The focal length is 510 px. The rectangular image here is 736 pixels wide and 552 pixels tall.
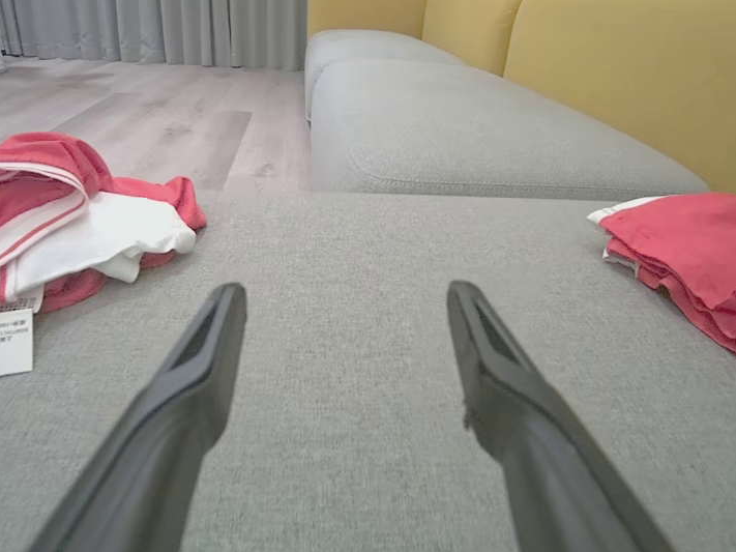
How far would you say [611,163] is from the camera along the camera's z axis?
29.19 inches

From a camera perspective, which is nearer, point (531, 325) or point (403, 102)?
point (531, 325)

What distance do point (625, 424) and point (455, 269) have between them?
5.58 inches

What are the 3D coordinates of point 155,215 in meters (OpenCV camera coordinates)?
(-0.141, -0.040, 0.329)

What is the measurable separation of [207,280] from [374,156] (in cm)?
44.9

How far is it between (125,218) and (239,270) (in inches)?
3.11

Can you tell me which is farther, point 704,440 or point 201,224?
point 201,224

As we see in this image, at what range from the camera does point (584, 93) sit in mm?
1180

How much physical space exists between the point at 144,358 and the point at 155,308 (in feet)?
0.14

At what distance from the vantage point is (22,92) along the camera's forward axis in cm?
240.5

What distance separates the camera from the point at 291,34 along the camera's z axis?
11.528 ft

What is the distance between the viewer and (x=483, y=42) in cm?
177.2

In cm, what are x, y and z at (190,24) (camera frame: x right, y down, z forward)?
(-123.0, -175.5, 339.5)

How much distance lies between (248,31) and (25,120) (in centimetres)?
194.7

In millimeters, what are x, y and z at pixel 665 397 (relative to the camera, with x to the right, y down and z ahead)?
(148, 61, 257)

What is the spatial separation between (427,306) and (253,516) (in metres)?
0.16

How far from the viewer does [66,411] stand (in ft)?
0.72

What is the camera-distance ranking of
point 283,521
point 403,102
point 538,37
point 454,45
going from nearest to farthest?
1. point 283,521
2. point 403,102
3. point 538,37
4. point 454,45

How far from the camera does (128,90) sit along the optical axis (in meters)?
2.60

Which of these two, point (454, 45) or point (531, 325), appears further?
point (454, 45)

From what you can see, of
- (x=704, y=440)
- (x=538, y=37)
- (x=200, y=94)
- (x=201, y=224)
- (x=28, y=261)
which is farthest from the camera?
(x=200, y=94)

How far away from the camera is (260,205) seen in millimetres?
440

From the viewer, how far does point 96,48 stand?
3393mm
